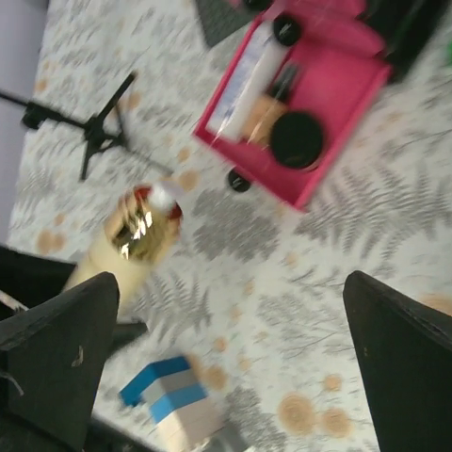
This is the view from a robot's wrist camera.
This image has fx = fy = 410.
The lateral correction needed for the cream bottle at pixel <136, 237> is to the left.
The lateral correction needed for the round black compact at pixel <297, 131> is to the right.
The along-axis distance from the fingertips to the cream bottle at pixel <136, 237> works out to 6.8cm.
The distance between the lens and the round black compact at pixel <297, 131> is 42.1cm.
